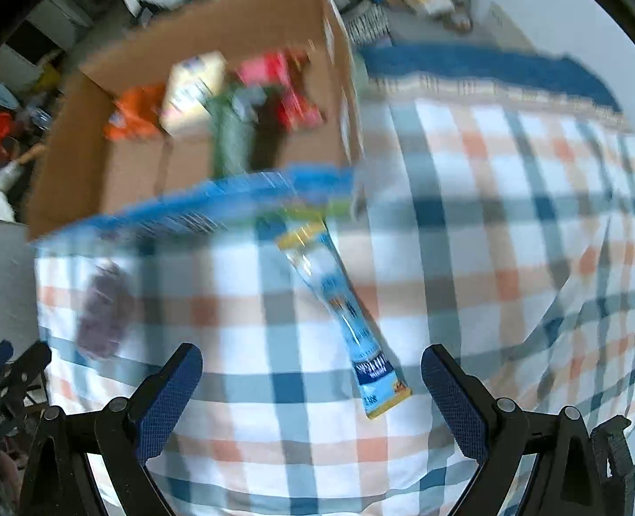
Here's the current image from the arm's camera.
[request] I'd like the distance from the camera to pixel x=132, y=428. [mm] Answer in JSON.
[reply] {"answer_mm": 52}
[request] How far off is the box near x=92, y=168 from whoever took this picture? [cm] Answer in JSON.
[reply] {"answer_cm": 25.7}
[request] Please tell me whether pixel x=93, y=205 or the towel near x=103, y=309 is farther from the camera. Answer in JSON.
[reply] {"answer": "pixel x=93, y=205"}
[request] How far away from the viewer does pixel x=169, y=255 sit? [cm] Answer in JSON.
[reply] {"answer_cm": 23.8}
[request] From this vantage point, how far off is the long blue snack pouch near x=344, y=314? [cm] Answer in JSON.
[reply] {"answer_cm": 20.4}
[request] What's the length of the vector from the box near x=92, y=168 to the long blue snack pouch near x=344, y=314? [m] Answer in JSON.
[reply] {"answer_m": 0.357}
